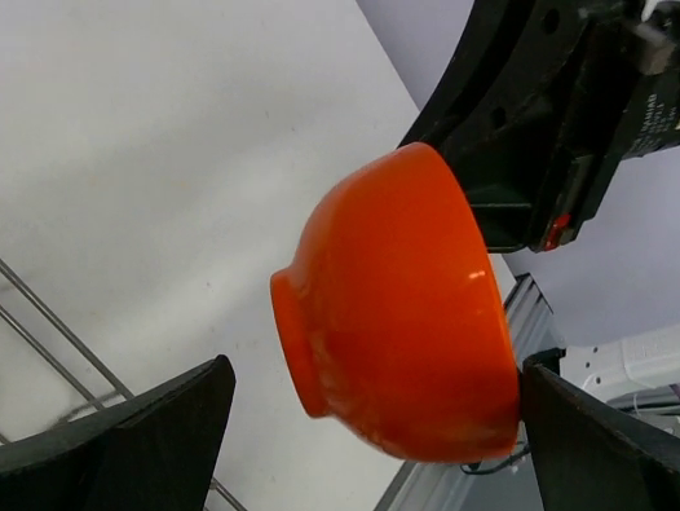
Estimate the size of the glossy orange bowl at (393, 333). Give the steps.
Physical size ~ 9.1 cm
Edge pixels: (348, 178), (432, 460)
Apparent size = sqrt((432 - 348)**2 + (460 - 178)**2) = 294 px
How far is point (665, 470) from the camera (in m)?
0.073
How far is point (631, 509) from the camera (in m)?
0.080
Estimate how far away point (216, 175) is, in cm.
49.0
